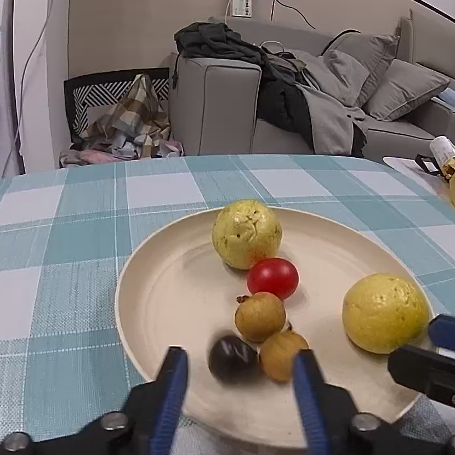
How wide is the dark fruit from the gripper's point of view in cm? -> I'd put it at 3.0 cm.
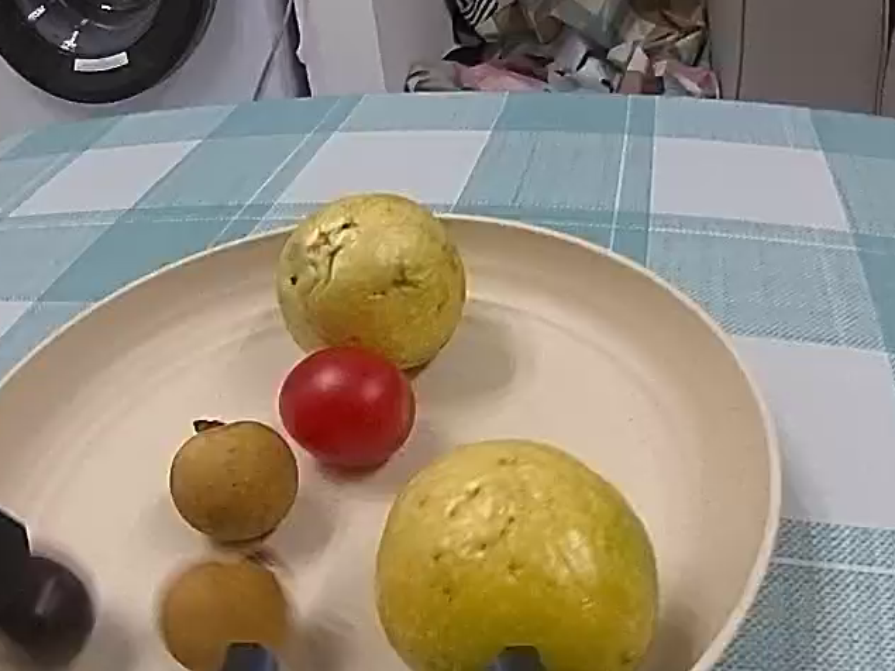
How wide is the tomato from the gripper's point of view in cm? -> I'd put it at 3.1 cm.
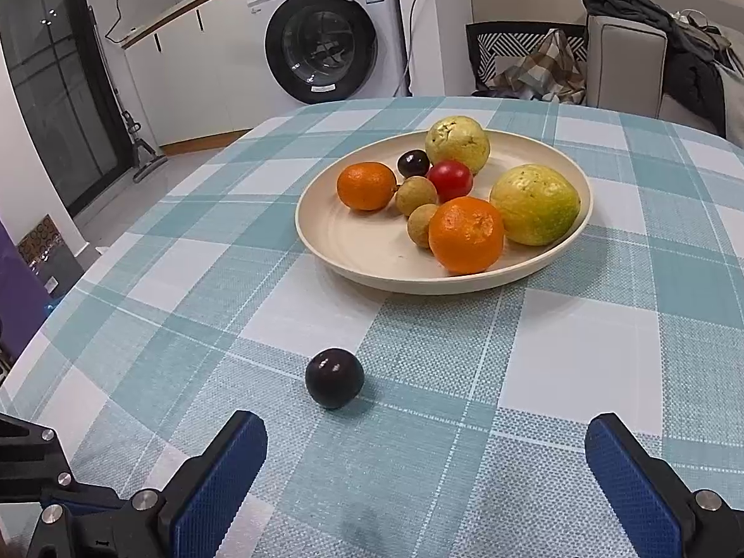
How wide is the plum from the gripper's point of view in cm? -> I'd put it at 2.8 cm.
